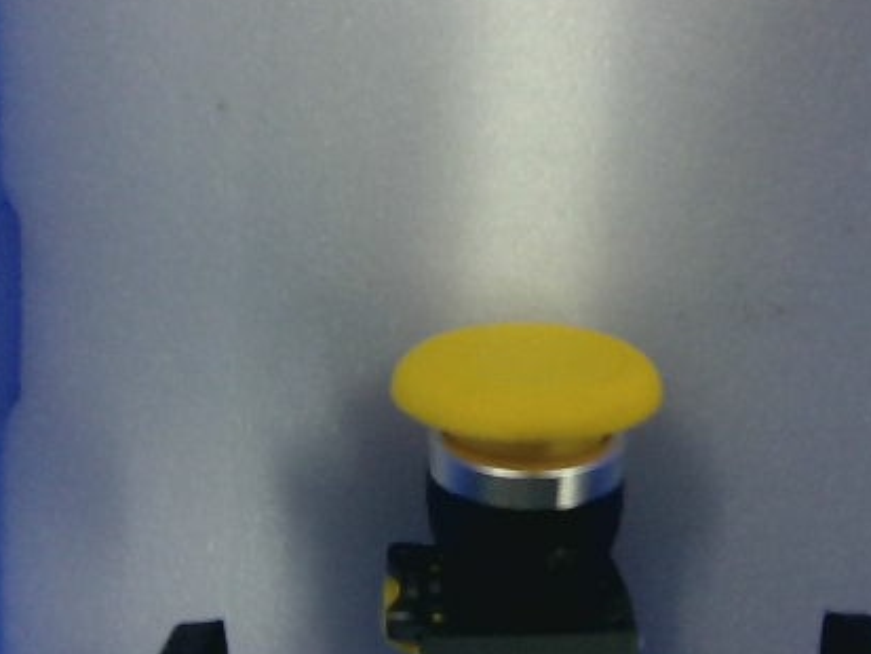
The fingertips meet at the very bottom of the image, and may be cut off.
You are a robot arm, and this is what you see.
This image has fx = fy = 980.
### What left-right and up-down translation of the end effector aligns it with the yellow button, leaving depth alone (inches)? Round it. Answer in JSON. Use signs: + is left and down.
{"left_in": 0, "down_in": -2}

